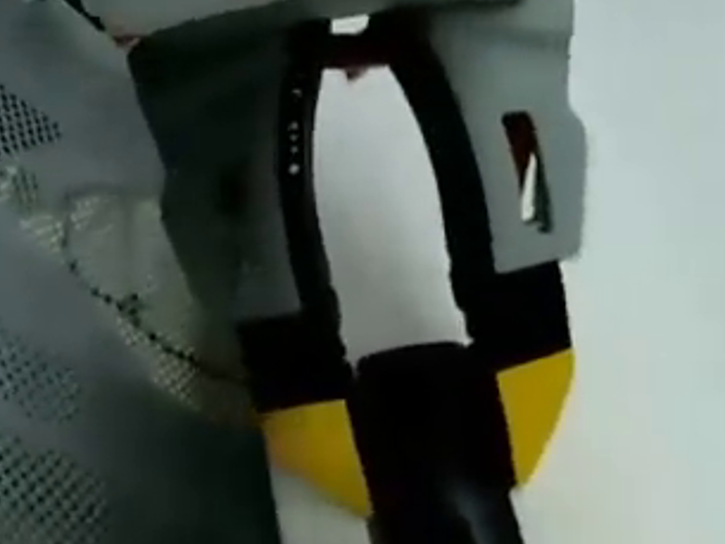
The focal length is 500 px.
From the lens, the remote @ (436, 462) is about 0.128 m away.
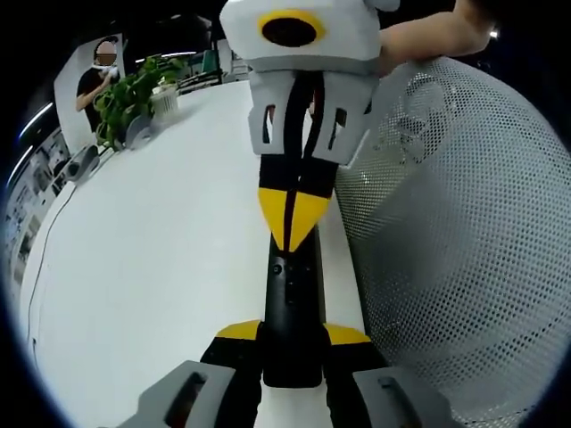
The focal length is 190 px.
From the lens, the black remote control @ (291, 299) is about 0.120 m away.
